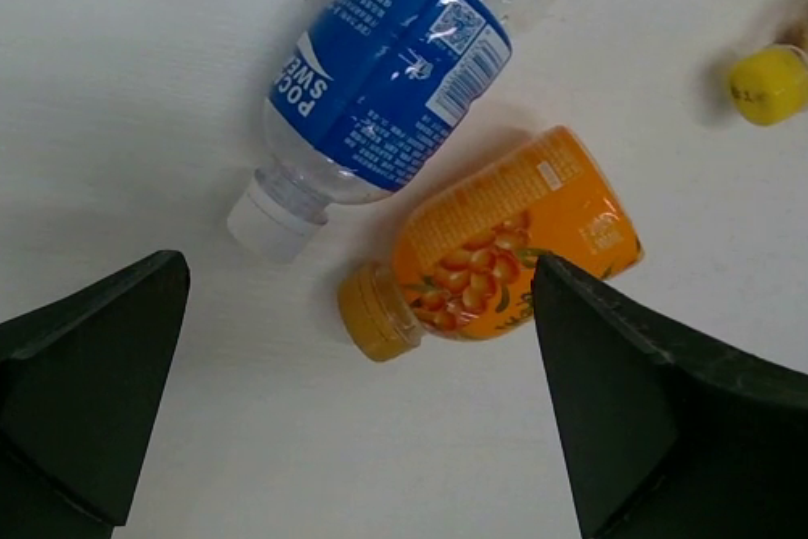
Prompt: If this photo were turned upside down, would the orange bottle at pixel (453, 283) show up to the left or right of the cap at pixel (773, 81)?
A) right
B) left
Response: A

Prompt: Suppose I mirror this picture across its vertical axis. Would the cap at pixel (773, 81) then appear on the left or right?
A) left
B) right
Response: A

